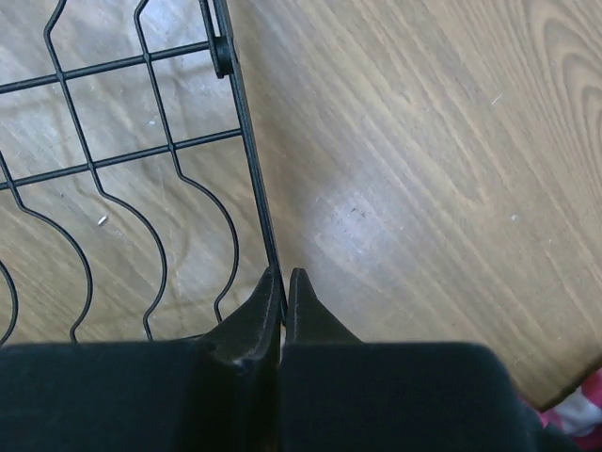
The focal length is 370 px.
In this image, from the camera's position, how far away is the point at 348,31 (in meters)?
0.171

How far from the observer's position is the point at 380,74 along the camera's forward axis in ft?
0.582

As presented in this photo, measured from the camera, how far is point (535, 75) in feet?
0.600

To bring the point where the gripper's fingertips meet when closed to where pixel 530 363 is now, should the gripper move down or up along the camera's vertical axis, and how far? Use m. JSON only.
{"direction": "down", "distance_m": 0.065}

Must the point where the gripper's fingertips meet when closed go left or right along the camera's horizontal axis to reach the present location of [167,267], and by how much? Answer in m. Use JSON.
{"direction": "left", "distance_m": 0.066}

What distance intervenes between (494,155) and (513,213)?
3.5cm

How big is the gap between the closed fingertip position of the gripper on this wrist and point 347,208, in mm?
61

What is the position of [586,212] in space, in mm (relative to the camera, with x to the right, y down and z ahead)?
(159, -9, 205)

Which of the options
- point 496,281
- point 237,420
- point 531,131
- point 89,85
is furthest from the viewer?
point 496,281

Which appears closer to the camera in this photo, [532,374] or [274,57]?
[274,57]

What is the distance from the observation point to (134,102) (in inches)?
6.80

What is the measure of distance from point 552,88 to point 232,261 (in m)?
0.187

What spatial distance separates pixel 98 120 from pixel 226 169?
64 millimetres

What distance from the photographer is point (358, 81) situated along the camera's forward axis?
17.8cm

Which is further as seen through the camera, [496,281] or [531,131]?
[496,281]

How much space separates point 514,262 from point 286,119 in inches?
5.94

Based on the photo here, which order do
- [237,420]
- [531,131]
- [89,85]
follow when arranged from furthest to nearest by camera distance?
[531,131] → [89,85] → [237,420]

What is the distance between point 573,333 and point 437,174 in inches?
5.46

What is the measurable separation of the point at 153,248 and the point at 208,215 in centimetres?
3.4

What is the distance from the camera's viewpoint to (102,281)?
19.5 cm

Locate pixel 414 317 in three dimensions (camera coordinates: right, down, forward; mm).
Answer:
(65, 52, 215)

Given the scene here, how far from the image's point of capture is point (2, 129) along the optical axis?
0.562 feet

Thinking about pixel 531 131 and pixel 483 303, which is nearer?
pixel 531 131

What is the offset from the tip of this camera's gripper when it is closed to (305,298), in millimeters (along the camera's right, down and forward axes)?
(7, 1, -42)

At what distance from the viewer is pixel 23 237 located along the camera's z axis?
0.186 m

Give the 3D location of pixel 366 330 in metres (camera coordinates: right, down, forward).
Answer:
(0.037, 0.060, 0.215)

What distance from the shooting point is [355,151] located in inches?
7.34
